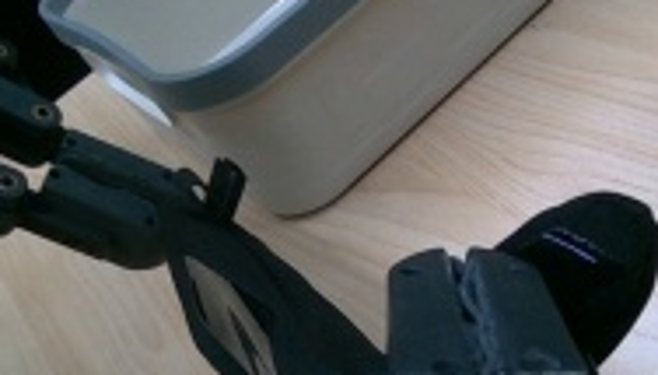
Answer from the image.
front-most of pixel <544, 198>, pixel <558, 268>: pixel <558, 268>
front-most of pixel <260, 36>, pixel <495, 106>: pixel <260, 36>
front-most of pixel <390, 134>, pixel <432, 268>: pixel <432, 268>
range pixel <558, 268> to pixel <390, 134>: 22.3 centimeters
